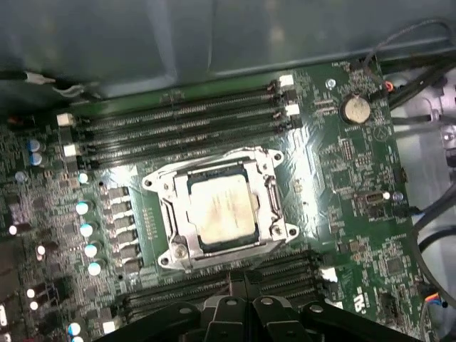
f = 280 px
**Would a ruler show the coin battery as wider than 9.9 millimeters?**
yes

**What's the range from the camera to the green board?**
That's 213 millimeters.

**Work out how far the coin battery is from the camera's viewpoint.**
It's roughly 208 millimeters from the lens.

